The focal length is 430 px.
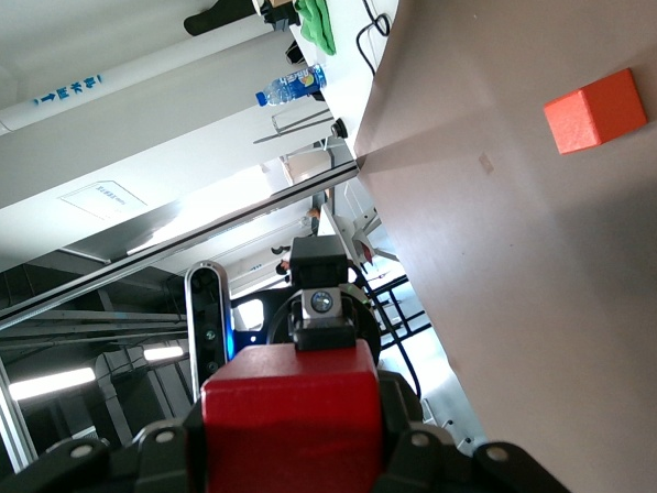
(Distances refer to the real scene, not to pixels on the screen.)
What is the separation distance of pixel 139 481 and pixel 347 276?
4.45 inches

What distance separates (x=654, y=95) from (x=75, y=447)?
1.393 ft

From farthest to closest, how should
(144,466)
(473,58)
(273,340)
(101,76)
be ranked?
(101,76), (473,58), (273,340), (144,466)

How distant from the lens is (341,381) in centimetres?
12.2

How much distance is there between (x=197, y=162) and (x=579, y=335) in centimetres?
282.6

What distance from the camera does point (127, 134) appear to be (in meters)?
2.563

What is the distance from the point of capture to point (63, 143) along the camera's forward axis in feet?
8.194

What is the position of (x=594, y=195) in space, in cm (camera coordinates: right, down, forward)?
(27.4, -5.3, 42.9)

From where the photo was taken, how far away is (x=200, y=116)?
2.638 m

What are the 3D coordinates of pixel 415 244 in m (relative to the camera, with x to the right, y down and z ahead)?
(0.217, -0.004, 1.061)

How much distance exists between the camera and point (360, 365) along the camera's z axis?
0.427ft

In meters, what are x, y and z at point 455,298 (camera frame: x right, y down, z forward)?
(0.283, 0.117, 0.946)

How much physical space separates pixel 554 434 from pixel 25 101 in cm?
290.6

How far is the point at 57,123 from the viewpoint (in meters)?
2.479

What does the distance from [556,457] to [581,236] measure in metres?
0.515

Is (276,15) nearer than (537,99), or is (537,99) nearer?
(537,99)

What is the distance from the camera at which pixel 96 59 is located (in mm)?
2442

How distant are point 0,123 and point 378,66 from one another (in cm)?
249.0

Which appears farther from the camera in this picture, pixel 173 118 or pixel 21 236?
pixel 21 236

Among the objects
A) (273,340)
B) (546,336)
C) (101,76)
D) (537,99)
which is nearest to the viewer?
(273,340)

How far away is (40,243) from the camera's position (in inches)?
122.28

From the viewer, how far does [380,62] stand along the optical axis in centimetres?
80.9

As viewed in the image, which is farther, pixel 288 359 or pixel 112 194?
pixel 112 194
